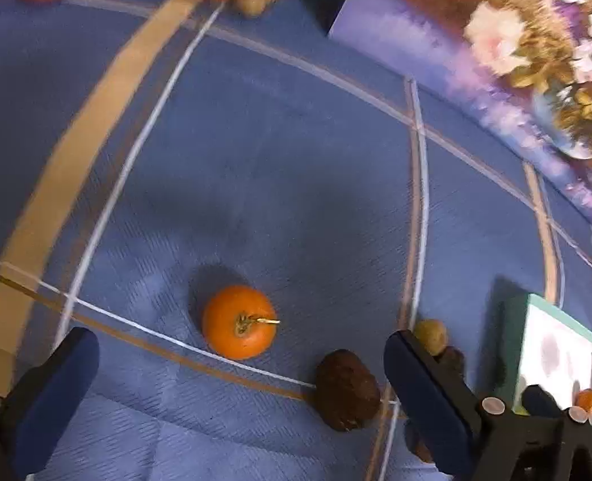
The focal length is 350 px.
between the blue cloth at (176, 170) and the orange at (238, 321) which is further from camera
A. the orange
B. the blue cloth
B
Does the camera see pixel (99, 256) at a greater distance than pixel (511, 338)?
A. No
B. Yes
A
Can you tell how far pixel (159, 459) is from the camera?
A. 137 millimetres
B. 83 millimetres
A
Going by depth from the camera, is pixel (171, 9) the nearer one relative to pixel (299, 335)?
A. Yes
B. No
B
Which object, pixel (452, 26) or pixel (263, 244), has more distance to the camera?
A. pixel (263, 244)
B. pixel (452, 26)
B
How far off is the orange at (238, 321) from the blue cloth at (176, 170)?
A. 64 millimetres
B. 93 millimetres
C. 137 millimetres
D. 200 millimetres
B
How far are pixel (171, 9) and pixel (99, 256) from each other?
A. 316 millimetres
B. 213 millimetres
B
